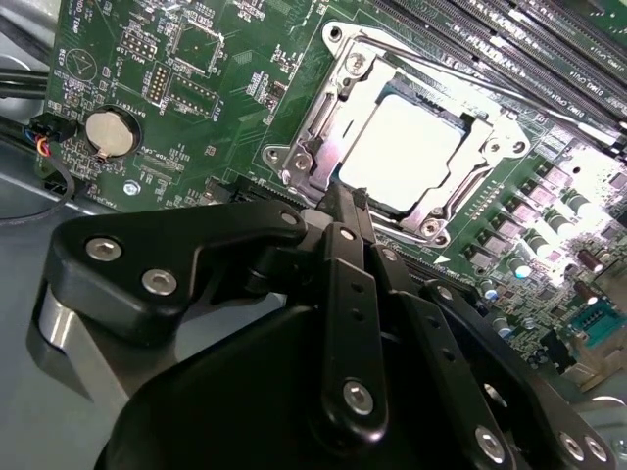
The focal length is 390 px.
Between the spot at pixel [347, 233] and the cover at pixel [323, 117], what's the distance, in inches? 2.4
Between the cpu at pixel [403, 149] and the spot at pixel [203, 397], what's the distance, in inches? 5.2
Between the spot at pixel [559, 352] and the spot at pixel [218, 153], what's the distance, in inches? 8.5
